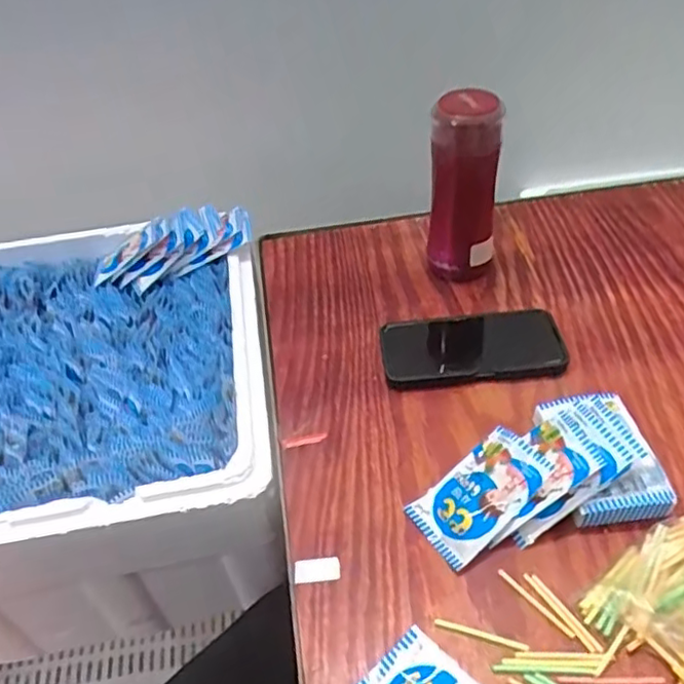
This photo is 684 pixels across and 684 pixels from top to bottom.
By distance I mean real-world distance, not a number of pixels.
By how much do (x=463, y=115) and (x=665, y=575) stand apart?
411mm

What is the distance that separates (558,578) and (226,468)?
26.4 cm

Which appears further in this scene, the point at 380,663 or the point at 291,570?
the point at 291,570

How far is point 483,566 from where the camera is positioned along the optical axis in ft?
1.489

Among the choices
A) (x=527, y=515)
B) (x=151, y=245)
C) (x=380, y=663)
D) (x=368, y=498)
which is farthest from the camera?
(x=151, y=245)

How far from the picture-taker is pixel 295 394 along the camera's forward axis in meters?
0.587

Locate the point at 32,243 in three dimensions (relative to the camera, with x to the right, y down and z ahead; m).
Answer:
(-0.376, -0.119, 0.771)

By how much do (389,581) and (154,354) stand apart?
35.7 cm

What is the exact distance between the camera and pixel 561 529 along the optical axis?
18.27 inches

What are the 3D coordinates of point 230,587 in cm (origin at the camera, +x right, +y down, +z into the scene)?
(-10.5, 23.2, 59.9)

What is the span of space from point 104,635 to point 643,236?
2.355 feet

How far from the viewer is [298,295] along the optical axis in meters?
0.691

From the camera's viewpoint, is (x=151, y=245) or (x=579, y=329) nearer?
(x=579, y=329)

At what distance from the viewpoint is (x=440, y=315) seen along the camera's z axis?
0.653 metres

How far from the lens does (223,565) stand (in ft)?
1.871

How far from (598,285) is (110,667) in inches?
36.49

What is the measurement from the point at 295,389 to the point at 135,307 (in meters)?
0.240

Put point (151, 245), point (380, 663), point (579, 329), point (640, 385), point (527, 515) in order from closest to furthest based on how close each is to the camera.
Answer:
1. point (380, 663)
2. point (527, 515)
3. point (640, 385)
4. point (579, 329)
5. point (151, 245)

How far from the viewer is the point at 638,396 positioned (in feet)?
1.827

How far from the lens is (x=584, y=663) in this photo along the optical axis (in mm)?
399

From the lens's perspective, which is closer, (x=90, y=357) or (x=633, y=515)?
(x=633, y=515)

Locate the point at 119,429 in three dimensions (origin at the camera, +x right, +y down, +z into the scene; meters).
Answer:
(-0.210, 0.083, 0.601)

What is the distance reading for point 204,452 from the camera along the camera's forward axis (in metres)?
0.543
